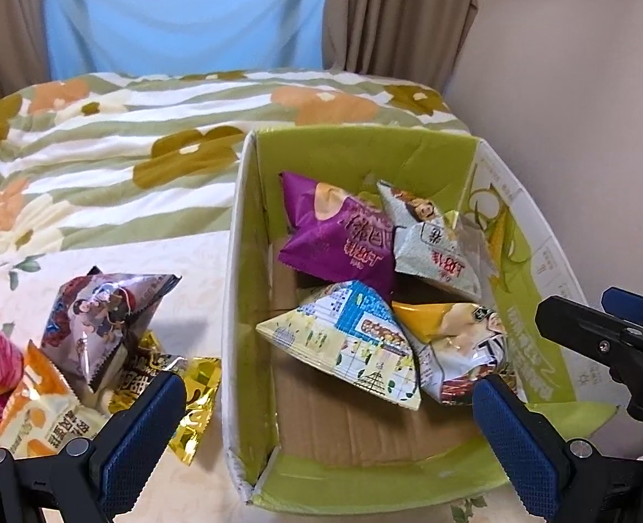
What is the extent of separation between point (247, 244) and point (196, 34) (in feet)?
4.515

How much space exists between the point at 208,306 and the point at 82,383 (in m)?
0.148

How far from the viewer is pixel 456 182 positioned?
1.208ft

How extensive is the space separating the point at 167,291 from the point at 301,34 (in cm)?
139.5

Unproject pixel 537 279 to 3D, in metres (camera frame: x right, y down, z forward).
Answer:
(0.189, 0.014, 0.255)

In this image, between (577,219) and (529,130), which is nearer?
(577,219)

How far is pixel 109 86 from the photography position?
95.2 centimetres

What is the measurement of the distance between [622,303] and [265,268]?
0.303 meters

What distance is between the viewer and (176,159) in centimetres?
72.3

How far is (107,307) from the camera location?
209 millimetres

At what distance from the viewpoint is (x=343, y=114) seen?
0.882 metres

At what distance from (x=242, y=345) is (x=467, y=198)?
11.87 inches

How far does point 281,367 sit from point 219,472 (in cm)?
10.8

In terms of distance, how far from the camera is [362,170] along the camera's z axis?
35.1 centimetres

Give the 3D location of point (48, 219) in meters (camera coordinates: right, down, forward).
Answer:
(-0.640, -0.107, 0.606)

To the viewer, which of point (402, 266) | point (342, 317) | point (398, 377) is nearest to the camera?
point (398, 377)

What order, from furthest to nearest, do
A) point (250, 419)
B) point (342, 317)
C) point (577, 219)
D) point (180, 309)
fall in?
point (577, 219) → point (180, 309) → point (342, 317) → point (250, 419)

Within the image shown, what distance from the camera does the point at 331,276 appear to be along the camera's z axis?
0.916 ft

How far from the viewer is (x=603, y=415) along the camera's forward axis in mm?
153

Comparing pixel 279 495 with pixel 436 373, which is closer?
pixel 279 495

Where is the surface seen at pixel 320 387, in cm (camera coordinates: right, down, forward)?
(-0.1, 10.8, 28.0)

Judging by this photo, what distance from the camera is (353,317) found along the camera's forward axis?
22.9 centimetres

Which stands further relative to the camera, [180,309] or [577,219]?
[577,219]
